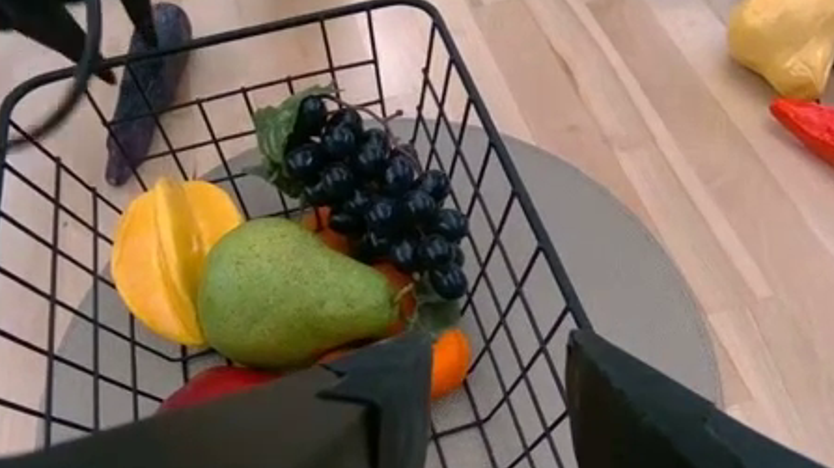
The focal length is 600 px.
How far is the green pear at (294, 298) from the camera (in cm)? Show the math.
Actual size ≈ 6.9 cm
Opposite edges: (254, 365), (327, 246)
Size in pixels = √((327 - 254)² + (365 - 246)²) = 140 px
Distance from the camera = focal length · actual size / size in pixels = 600 · 6.9 / 140 = 29.6 cm
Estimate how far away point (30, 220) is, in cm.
41.6
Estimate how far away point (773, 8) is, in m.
0.42
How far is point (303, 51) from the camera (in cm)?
50.1
